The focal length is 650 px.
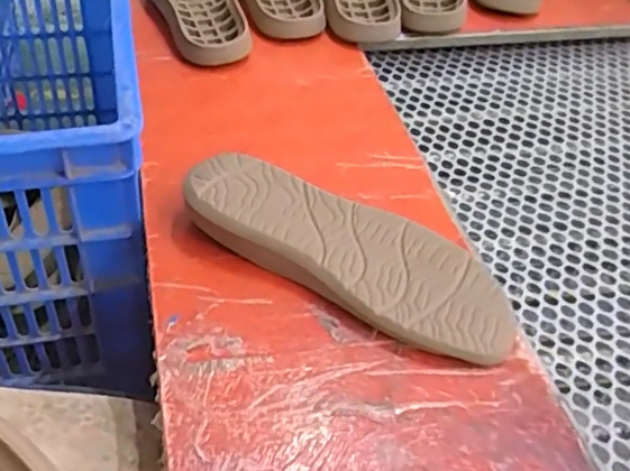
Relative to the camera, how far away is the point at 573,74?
0.770 m

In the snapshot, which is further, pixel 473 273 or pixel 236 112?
pixel 236 112

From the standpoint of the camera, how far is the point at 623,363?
0.506 meters

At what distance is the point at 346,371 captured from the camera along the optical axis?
409 millimetres

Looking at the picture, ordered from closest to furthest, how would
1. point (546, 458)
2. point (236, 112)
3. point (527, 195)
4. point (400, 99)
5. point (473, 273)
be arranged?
point (546, 458) → point (473, 273) → point (236, 112) → point (527, 195) → point (400, 99)

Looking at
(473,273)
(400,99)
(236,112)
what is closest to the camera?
(473,273)

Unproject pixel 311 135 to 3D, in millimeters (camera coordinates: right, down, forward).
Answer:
(-6, -87, 567)

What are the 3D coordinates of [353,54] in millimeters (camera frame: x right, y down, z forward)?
(34, -184, 671)

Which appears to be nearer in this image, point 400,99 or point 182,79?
point 182,79

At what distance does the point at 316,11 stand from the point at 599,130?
307 mm

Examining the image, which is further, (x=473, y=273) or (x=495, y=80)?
(x=495, y=80)

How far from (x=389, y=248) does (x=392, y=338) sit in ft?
0.221

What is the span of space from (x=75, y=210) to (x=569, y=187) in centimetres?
44.6

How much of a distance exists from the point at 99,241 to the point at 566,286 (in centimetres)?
36.6

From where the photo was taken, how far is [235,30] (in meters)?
0.638

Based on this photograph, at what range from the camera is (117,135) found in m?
0.418

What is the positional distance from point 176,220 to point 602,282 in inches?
13.30

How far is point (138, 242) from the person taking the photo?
49.1 centimetres

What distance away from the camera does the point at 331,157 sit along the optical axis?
1.808 feet

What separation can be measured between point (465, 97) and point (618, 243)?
0.746 feet

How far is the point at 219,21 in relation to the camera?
660mm

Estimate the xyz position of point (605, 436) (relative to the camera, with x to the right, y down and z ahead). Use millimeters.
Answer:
(182, 129, 461)

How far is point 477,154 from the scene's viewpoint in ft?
2.208
